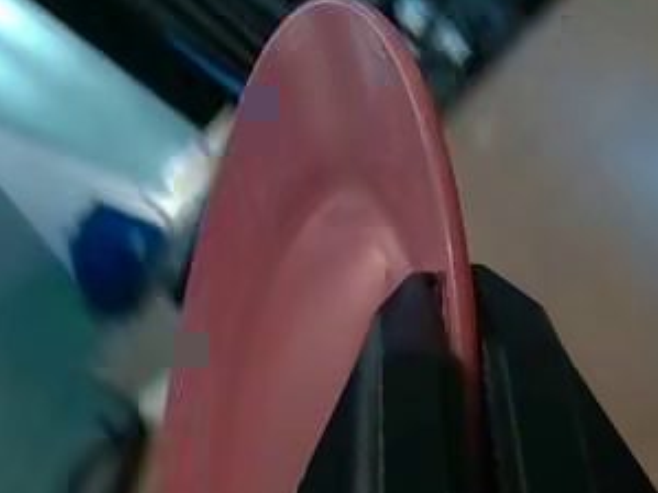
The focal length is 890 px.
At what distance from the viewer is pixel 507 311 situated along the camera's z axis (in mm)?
90

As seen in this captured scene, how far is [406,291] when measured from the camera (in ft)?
0.32

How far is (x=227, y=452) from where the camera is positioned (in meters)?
0.22

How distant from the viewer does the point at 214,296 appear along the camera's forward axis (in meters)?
0.23

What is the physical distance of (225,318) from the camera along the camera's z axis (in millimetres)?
227

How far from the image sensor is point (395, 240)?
16.5 centimetres

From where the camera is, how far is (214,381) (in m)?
0.23

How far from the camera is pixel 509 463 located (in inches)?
2.87
